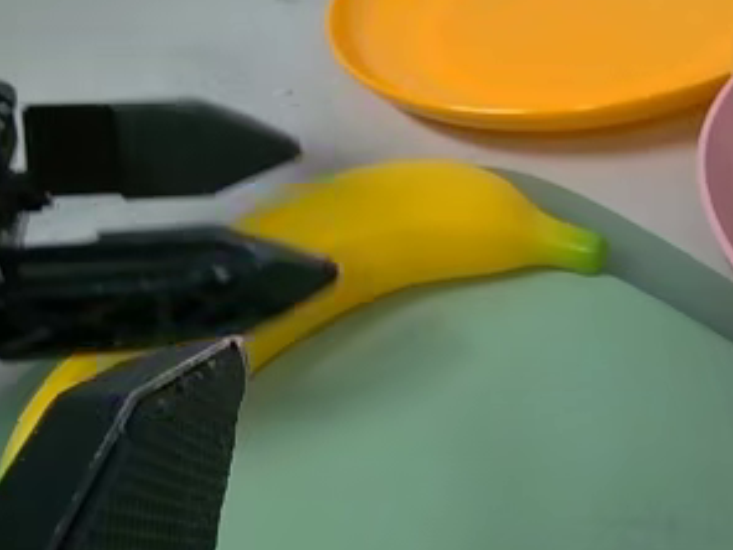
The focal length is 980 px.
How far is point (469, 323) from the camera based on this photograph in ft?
0.893

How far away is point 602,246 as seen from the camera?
10.87 inches

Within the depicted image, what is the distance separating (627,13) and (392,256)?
0.166 metres

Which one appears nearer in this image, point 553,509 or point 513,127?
point 553,509

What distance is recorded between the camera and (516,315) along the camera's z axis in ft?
0.884

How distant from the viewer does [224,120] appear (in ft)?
0.983

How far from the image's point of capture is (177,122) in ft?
0.972

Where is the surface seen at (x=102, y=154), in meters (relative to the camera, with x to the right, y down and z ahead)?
(-0.076, -0.035, 0.296)

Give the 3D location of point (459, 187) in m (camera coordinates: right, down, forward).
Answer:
(0.027, -0.025, 0.284)

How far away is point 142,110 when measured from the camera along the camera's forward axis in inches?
11.60

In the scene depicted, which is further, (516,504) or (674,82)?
(674,82)

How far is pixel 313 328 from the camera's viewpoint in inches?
11.09

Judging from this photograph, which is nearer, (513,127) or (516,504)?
(516,504)

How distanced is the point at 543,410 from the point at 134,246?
0.108m

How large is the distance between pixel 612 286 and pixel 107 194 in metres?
0.151

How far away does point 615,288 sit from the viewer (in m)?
0.266

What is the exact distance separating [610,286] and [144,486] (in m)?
0.209

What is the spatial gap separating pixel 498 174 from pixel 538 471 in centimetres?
11.8

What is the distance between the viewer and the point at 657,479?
0.713 ft

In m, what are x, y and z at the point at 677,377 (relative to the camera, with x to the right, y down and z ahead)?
(0.078, 0.026, 0.237)
